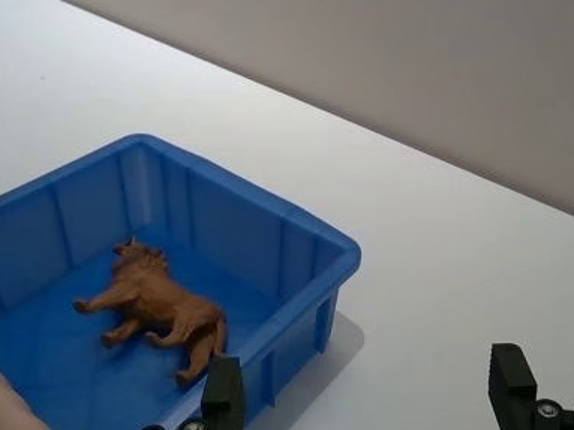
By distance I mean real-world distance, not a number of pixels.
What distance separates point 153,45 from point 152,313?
0.406 metres

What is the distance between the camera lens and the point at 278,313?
10.94 inches

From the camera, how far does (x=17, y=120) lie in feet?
1.721

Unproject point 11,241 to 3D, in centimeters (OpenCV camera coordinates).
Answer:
(-14.9, 1.5, 33.7)

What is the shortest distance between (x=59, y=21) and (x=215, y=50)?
0.620 feet

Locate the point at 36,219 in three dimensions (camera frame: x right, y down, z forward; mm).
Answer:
(-139, 3, 345)

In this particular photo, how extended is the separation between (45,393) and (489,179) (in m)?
0.378

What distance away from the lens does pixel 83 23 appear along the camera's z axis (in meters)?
0.687

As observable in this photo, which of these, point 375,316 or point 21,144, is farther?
point 21,144

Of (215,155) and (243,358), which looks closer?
(243,358)

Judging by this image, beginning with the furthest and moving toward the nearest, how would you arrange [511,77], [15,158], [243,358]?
[15,158], [511,77], [243,358]

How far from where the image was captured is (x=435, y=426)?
1.023 ft

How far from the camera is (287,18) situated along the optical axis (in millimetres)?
559

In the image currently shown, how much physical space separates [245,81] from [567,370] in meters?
0.411

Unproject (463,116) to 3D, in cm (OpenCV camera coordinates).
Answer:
(15.2, -8.5, 49.3)

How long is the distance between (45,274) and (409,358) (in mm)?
222

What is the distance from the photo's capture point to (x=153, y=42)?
2.182ft

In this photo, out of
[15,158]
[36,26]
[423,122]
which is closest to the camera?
[15,158]

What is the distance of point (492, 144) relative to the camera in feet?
1.604

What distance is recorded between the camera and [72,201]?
36.1cm

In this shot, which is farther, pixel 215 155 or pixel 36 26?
pixel 36 26

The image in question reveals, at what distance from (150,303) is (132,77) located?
329 millimetres

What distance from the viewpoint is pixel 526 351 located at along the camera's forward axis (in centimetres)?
35.4
